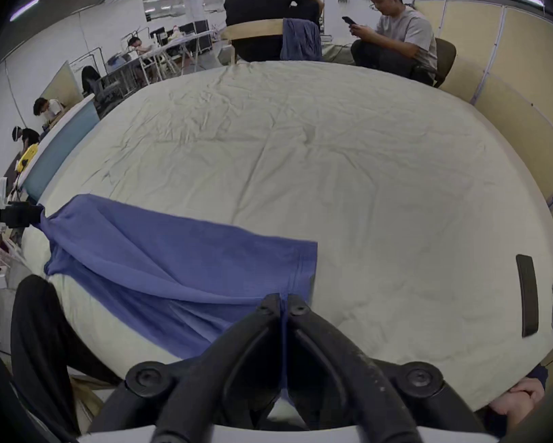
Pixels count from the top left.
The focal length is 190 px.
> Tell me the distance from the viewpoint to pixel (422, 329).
I'd estimate 15.3 centimetres.
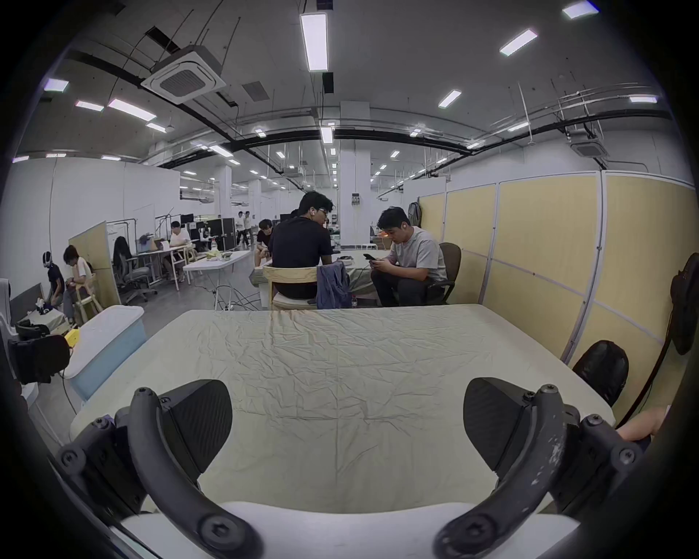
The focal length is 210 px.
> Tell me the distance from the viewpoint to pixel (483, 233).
I'd estimate 159.9 centimetres.
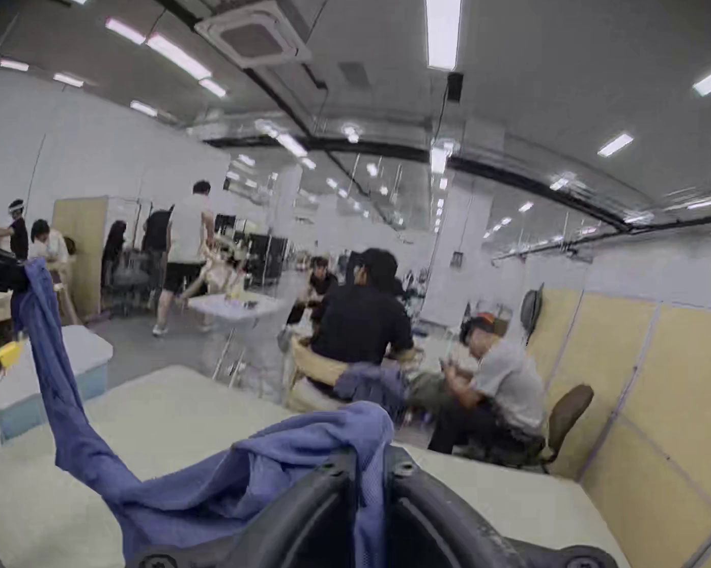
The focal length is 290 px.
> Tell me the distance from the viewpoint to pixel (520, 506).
I'd estimate 66.7 centimetres.
